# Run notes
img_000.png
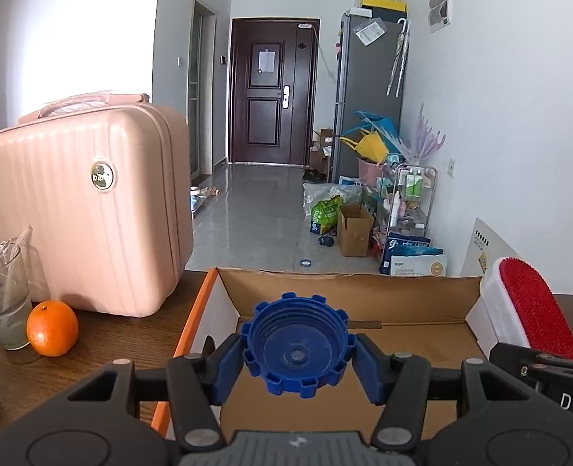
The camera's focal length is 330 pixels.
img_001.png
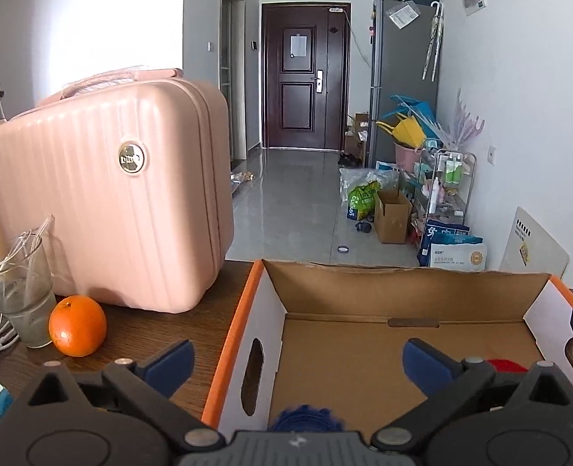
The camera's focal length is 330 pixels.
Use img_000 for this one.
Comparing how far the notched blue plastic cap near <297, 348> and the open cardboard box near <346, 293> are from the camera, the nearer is the notched blue plastic cap.
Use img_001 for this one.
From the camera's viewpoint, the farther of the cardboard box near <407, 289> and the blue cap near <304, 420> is the cardboard box.
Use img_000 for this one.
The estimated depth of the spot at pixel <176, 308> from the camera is 375 millimeters.
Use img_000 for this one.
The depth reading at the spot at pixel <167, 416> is 170 millimeters.
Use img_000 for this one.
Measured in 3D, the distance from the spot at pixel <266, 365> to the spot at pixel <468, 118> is 1639 millimeters.
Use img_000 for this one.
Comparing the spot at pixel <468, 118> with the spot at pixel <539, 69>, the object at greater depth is the spot at pixel <468, 118>.
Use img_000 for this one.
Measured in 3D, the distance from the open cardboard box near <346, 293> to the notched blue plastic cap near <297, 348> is 209 millimeters.
